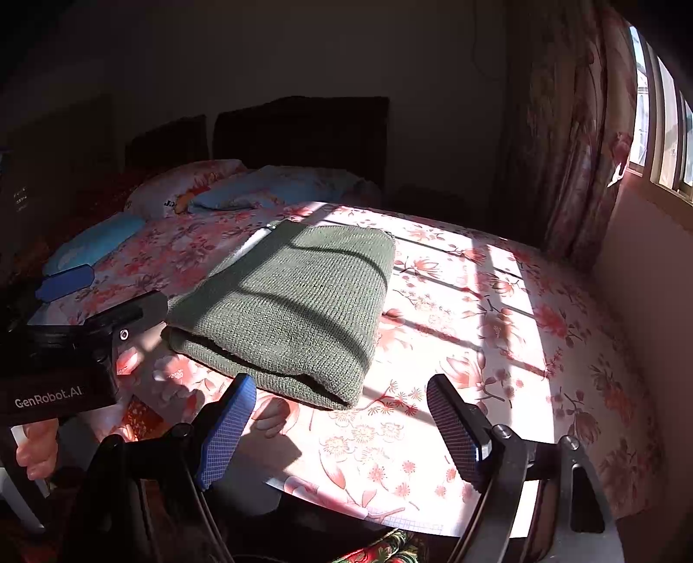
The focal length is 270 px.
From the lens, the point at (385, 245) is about 351 mm away.
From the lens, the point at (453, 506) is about 155 mm away.
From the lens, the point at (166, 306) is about 131 mm away.
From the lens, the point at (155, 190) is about 1062 mm away.
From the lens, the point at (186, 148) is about 2032 mm away.
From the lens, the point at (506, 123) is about 1030 mm away.
